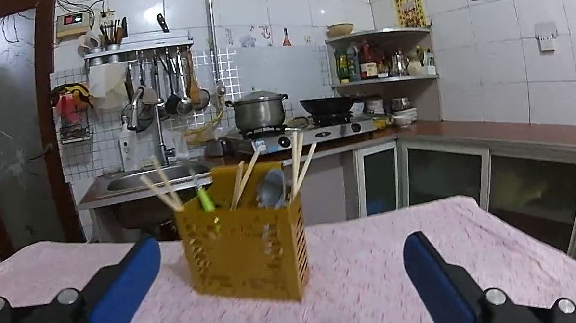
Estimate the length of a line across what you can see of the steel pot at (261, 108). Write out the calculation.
Physical size ≈ 23.4 cm
Edge pixels: (234, 115), (283, 105)
Size in pixels = √((283 − 234)² + (115 − 105)²) = 50 px
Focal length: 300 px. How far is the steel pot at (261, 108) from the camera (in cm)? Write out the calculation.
Distance = focal length × physical size / size in pixels = 300 × 23.4 / 50 = 140.4 cm
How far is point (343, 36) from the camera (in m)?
1.846
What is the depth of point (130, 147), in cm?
137.8
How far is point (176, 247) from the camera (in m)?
0.521
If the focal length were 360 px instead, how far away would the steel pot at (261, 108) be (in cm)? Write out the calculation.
Distance = focal length × physical size / size in pixels = 360 × 23.4 / 50 = 168.5 cm
